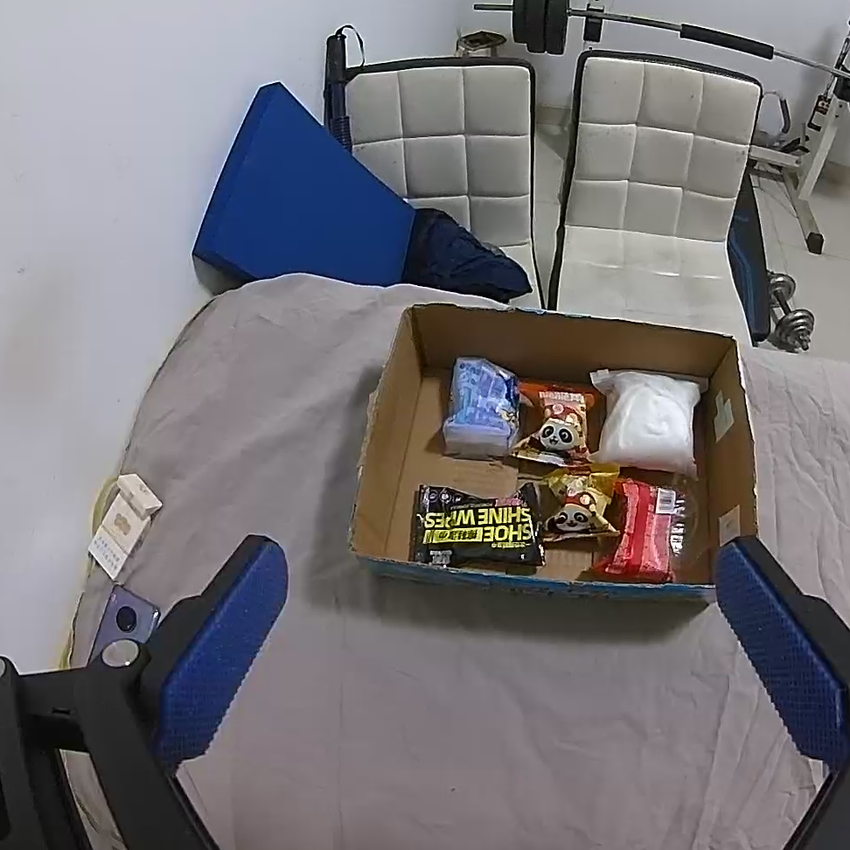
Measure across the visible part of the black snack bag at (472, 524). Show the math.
True size ≈ 11.7 cm
Endpoints: (413, 524), (535, 524)
Apparent size = 535 - 413 = 122 px
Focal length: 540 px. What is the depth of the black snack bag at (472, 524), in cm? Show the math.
Depth = focal length × true size / apparent size = 540 × 11.7 / 122 = 51.8 cm
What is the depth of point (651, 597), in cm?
43.8
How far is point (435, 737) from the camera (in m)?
0.395
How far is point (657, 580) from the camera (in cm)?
46.3
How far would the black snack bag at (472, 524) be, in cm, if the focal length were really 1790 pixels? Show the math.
Depth = focal length × true size / apparent size = 1790 × 11.7 / 122 = 171.7 cm
